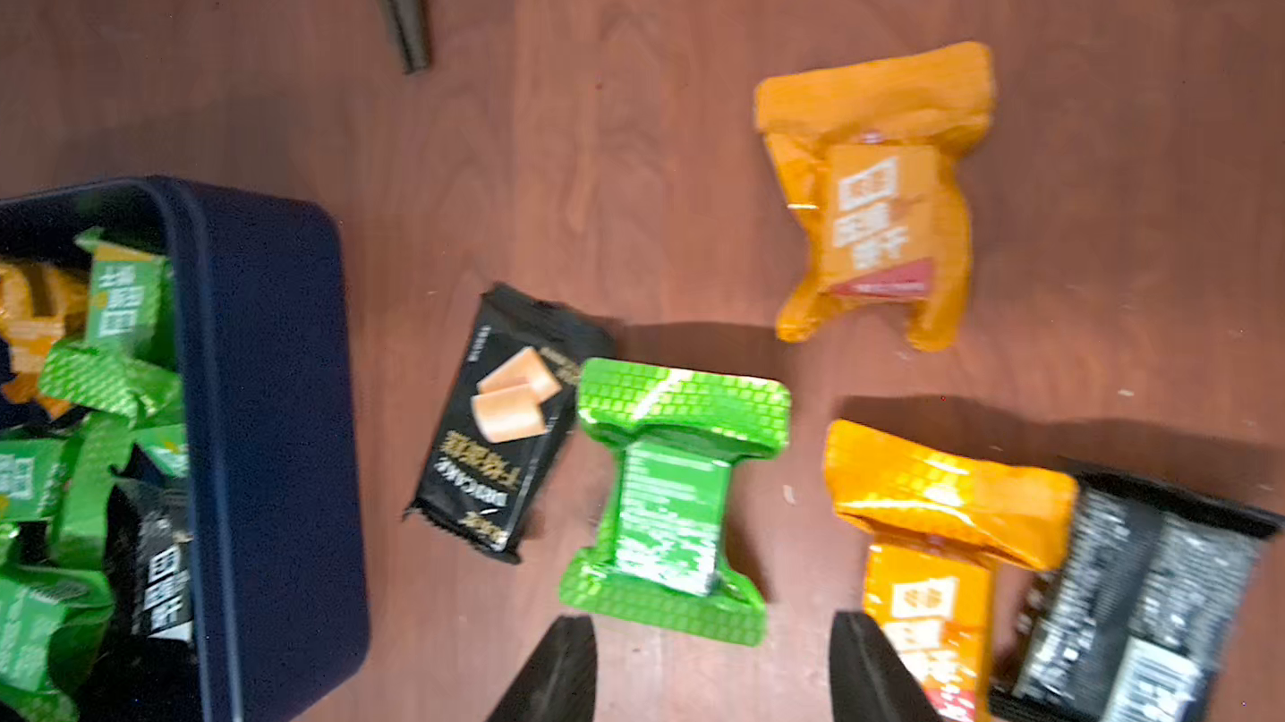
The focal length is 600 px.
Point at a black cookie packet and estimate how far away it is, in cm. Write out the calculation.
Position in the image: (504, 429)
Edges: (449, 396), (559, 446)
Size in pixels = sqrt((559 - 449)^2 + (446 - 396)^2) = 121 px
True size: about 4.4 cm
Depth = focal length * true size / size in pixels = 600 * 4.4 / 121 = 21.8 cm
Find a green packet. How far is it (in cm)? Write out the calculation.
Position in the image: (683, 422)
Edges: (658, 625), (688, 369)
Size in pixels = sqrt((688 - 658)^2 + (625 - 369)^2) = 258 px
True size: about 7.6 cm
Depth = focal length * true size / size in pixels = 600 * 7.6 / 258 = 17.7 cm
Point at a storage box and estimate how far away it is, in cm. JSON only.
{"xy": [312, 616], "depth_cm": 21.3}
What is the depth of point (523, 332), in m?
0.209
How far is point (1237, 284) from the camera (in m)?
0.167
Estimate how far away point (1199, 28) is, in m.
0.170
